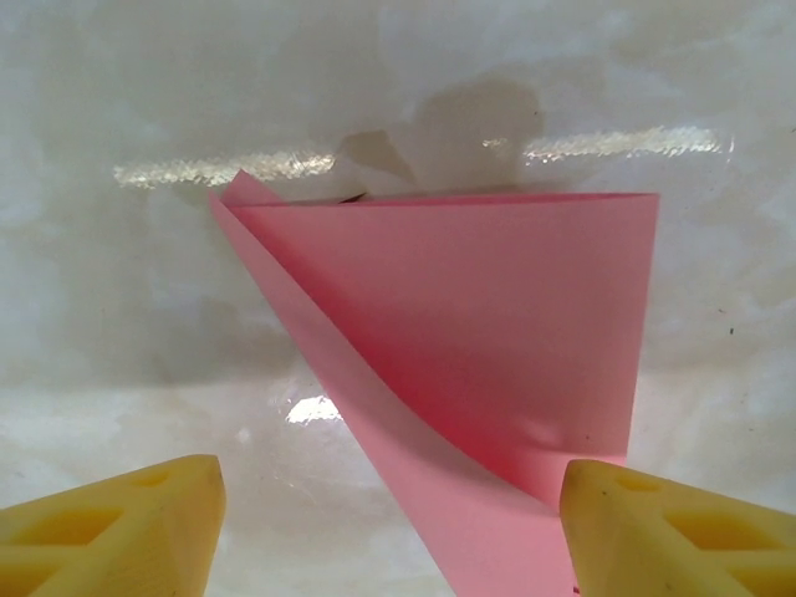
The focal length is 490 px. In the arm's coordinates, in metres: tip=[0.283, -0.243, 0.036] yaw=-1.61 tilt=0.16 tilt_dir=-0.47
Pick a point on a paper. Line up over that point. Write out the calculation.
Paper: at (465, 328)
Where the gripper would land: (387, 422)
Gap right in the image ≈ 0.016 m
Gap up in the image ≈ 0.024 m
Image right, in the arm's axes = (cos(yaw), sin(yaw)) = (cos(-1.61), sin(-1.61)) = (-0.039, -0.999)
Image up, in the arm's axes = (-sin(yaw), cos(yaw)) = (0.999, -0.039)
Move = gap right * image right + gap up * image up = 0.016 * (-0.039, -0.999) + 0.024 * (0.999, -0.039) = (0.023, -0.017) m
New position = tip + move = (0.283, -0.243) + (0.023, -0.017) = (0.306, -0.260) m
Length of the move = sqrt(0.023^2 + (-0.017)^2) = 0.029 m
Lined up already (within 0.02 m)? 0.029 >= 0.02, so no
